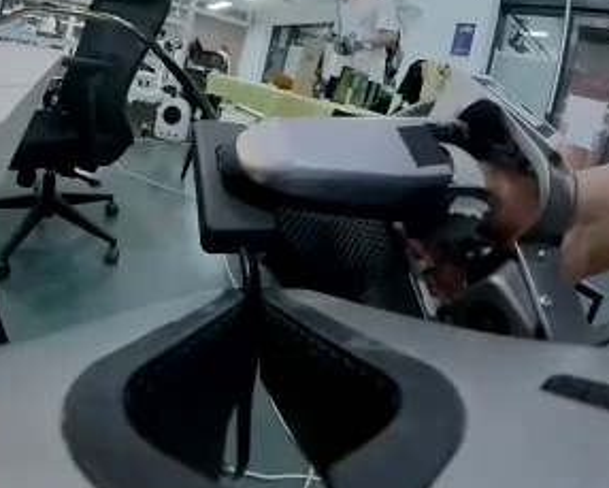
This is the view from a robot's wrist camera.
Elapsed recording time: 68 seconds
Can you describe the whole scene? A grey and black gripper fills the bottom of the view, and a grey device with a black block at its end sits just beyond it, near someone's hand and wrist. Behind them is a bright indoor workspace with a dark office chair on the left and a long table with items on it. A person in a light top stands near the table in the background.
From the camera, how far is the spot at pixel 26,320? About 74.8 cm
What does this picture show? It shows a close view from a gripper in an indoor workspace, with a grey and black device and a person's hand in front of it.
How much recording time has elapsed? The elapsed recording time is 68 seconds.
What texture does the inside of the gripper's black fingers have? Small raised bumps or ridges
